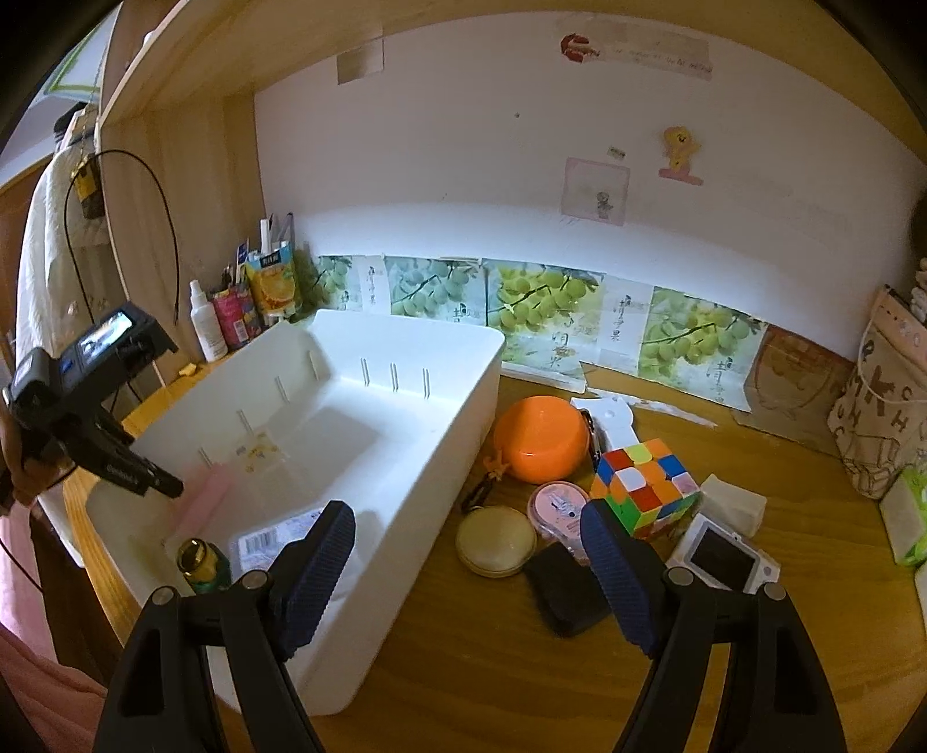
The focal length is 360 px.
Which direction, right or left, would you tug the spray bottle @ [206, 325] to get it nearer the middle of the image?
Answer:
right
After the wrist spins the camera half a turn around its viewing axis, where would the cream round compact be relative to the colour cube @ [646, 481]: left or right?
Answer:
right
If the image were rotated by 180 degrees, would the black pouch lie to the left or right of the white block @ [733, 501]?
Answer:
right
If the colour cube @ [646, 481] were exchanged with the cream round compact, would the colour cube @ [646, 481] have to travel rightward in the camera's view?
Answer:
no
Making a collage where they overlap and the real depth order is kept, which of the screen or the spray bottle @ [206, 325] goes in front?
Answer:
the screen
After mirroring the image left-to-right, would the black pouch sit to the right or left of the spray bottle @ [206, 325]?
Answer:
left
